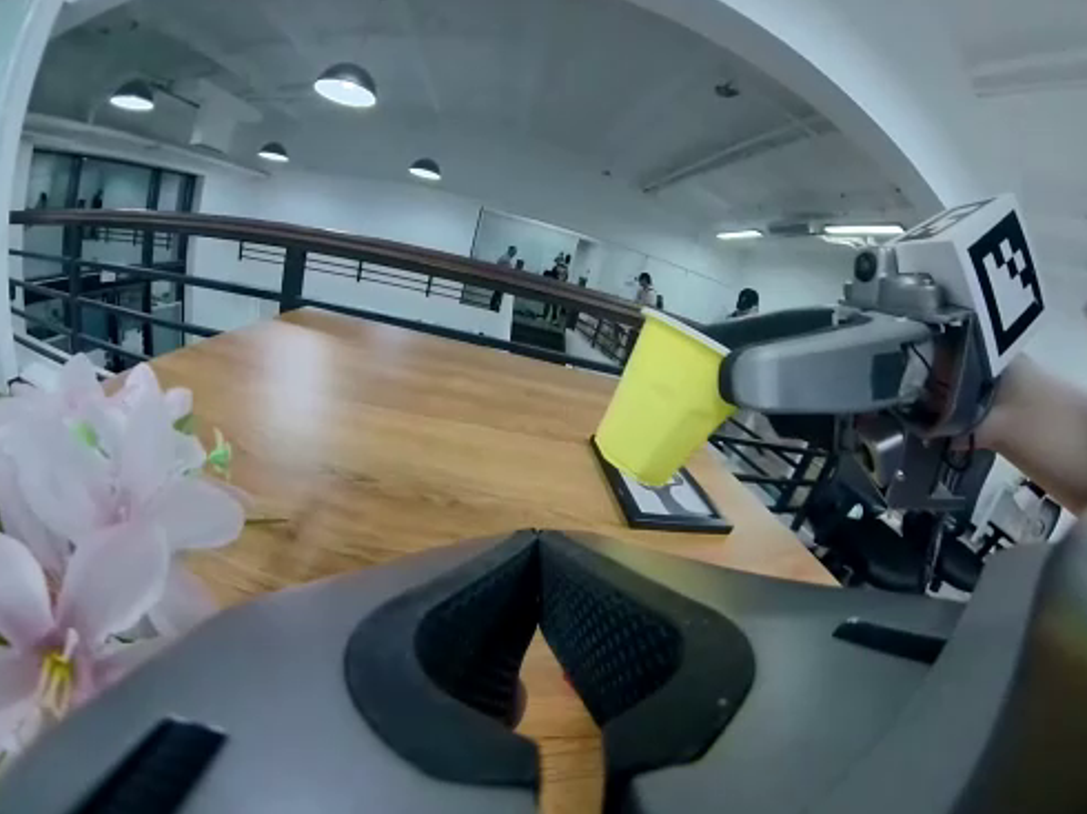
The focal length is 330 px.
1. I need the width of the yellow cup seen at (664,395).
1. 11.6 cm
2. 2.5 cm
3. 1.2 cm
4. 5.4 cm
4. 5.4 cm
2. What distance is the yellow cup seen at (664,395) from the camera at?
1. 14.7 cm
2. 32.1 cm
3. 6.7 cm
1. 14.7 cm
